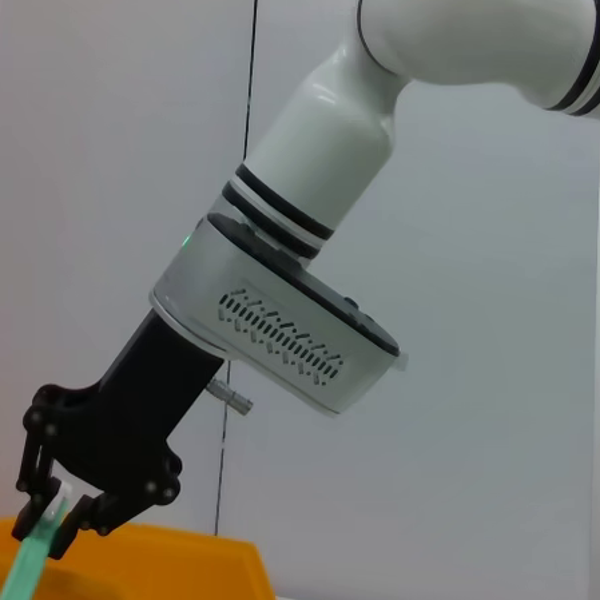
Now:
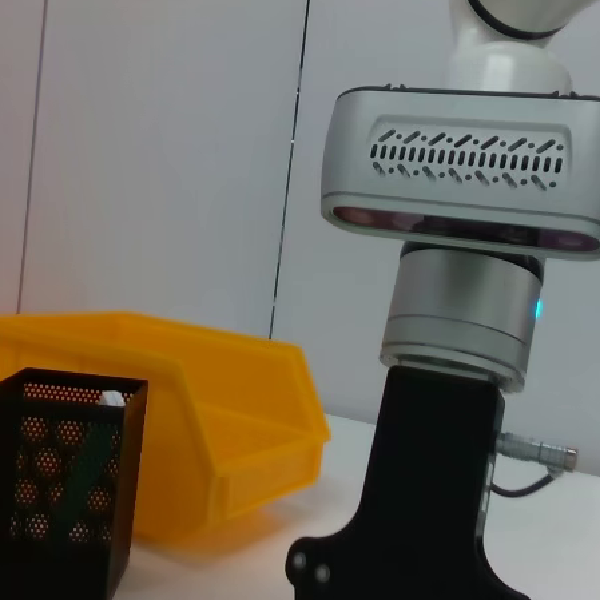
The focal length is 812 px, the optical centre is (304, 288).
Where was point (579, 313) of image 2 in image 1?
[538, 472]
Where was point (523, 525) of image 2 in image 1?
out of view
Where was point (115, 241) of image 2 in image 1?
hidden
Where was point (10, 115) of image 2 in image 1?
out of view
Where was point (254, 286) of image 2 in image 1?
[199, 459]
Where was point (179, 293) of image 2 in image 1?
hidden
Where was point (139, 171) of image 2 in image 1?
[74, 352]
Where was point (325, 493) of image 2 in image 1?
out of view
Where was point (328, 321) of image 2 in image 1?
[278, 492]
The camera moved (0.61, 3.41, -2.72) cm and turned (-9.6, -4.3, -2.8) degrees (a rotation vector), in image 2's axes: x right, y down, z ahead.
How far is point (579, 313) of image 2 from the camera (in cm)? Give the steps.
Same point in image 1: (538, 472)
Lens distortion: small
Corrected for the turn = (538, 472) rotated by (9.6, 4.3, 2.8) degrees = (593, 348)
Parallax in y = 348 - 313 = 35 px
Pixels from centre = 348 - 288 = 60 px
Depth = (focal length × move down - pixels from centre × move ahead) / parallax = (812 × 3.41 - 60 × (-2.72)) / 35 = (2768.92 - (-163.2)) / 35 = 2932.12 / 35 = 83.8 cm
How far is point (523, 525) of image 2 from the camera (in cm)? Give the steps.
Same point in image 1: out of view, so can't triangulate
Depth by eye ≈ 63.4 cm
